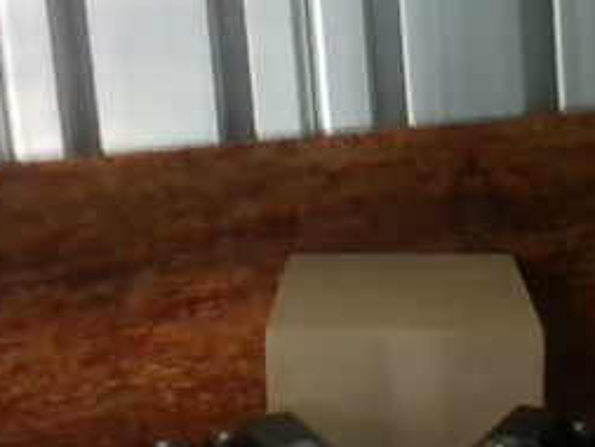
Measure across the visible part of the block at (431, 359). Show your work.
Actual span: about 4.9 cm
Edges: (266, 359), (542, 359)
Span in pixels = 542 - 266 = 276 px
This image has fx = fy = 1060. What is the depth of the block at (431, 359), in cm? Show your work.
Depth = focal length * actual span / span in pixels = 1060 * 4.9 / 276 = 18.8 cm
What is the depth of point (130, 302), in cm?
28.0
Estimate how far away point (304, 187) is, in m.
0.277
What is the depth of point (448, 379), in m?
0.187
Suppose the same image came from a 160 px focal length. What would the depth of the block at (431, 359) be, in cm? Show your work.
Depth = focal length * actual span / span in pixels = 160 * 4.9 / 276 = 2.8 cm
